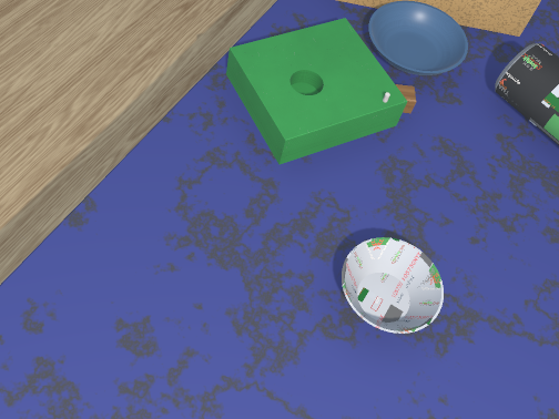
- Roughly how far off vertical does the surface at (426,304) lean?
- about 34°
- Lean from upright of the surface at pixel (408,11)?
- about 37°
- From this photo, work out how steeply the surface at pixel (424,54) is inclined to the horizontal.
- about 0°
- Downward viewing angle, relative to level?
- about 57°
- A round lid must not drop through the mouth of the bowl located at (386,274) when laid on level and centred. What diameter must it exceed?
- about 0.08 metres
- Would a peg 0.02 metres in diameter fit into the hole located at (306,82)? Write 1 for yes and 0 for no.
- 1
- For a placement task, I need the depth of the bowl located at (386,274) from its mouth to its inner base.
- about 0.03 metres
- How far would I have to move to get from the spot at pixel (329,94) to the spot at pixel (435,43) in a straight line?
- about 0.18 metres
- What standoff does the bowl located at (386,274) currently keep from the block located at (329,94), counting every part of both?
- about 0.11 metres
